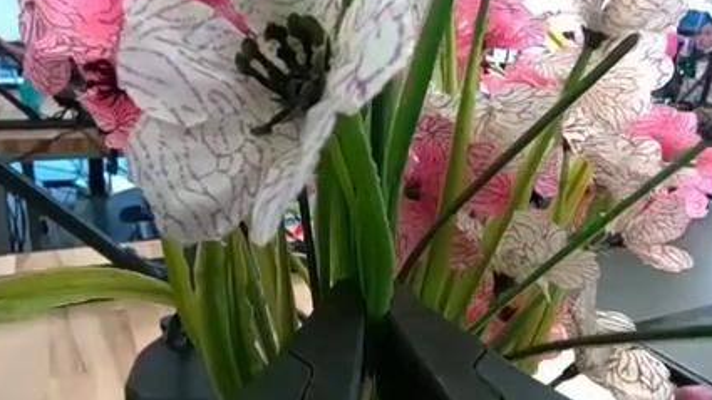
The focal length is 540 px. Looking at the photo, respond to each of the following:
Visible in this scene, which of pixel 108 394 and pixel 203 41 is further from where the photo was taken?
pixel 108 394

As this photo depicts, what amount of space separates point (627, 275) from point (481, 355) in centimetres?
329.7

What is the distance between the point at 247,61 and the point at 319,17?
0.01 meters

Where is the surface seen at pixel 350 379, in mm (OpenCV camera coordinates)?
(-1, 22, 67)

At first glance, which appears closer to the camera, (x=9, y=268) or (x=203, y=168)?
(x=203, y=168)

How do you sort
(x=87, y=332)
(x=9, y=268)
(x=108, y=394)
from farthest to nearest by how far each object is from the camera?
(x=9, y=268), (x=87, y=332), (x=108, y=394)

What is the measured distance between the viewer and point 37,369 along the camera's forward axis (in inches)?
21.40

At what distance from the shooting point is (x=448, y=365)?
0.07 meters

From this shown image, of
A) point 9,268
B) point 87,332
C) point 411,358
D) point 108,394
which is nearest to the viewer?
point 411,358

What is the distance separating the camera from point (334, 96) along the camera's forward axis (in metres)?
0.08

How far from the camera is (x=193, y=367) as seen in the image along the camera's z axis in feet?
1.01

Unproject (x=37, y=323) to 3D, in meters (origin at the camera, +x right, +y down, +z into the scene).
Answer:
(-0.381, 0.148, 0.625)

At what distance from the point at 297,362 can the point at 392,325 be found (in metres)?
0.02

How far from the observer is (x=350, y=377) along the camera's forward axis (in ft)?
0.22

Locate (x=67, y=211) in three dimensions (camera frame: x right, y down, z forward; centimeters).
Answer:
(-35.0, 1.4, 64.1)

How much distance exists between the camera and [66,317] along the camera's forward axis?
642mm

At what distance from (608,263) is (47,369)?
10.297 feet

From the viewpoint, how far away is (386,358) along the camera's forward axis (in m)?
0.09

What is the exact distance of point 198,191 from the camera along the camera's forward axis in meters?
0.09

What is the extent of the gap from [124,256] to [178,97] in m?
0.66

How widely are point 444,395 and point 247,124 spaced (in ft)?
0.17

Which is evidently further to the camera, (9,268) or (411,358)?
(9,268)

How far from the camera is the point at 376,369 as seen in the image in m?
0.10
